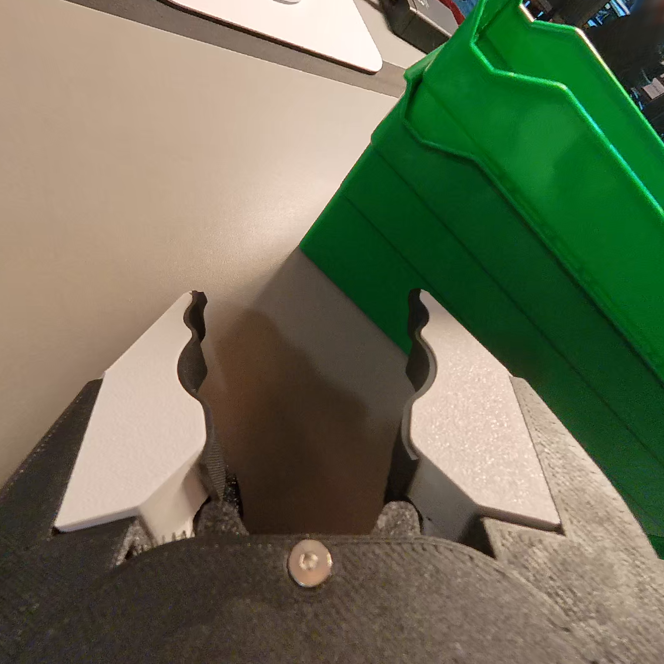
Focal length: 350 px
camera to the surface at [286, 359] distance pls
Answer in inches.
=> 6.7
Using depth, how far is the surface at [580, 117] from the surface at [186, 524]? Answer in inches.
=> 5.7
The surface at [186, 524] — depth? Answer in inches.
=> 2.7
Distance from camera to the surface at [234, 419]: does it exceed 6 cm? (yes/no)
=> yes
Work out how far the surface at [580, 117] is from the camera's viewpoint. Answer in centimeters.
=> 10.4
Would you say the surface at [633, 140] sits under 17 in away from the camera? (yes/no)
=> yes
